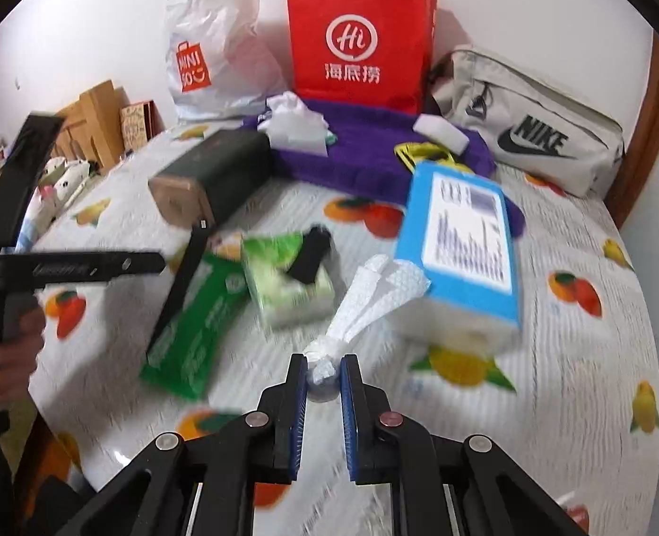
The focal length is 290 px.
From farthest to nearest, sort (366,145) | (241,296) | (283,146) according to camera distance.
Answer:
(366,145) > (283,146) > (241,296)

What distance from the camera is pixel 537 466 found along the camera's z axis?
0.418 feet

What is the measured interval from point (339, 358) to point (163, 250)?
0.232 metres

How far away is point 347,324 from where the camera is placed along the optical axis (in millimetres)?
134

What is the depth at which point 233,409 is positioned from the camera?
6.57 inches

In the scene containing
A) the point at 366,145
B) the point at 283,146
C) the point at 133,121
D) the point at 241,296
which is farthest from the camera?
the point at 133,121

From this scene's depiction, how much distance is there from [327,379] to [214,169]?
8.71 inches

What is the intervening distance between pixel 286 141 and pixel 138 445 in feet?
1.238

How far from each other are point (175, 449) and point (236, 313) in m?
0.164

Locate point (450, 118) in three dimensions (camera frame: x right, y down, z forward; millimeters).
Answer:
(202, -253, 411)

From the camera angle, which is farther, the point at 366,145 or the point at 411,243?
the point at 366,145

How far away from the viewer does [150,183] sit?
9.81 inches

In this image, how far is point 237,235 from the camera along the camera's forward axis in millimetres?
270

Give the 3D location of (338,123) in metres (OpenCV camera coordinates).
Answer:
(0.015, -0.241, 0.442)

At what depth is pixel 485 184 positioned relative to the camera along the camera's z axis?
23.5 centimetres

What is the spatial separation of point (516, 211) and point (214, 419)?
34.6 centimetres

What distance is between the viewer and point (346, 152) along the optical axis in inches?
14.76

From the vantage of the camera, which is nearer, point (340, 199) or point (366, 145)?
point (340, 199)

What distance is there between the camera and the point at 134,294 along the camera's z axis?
227 mm

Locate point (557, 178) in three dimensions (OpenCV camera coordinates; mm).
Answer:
(378, -156, 357)

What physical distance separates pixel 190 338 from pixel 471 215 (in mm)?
232

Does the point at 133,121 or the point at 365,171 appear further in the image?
the point at 133,121

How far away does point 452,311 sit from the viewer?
0.528 feet
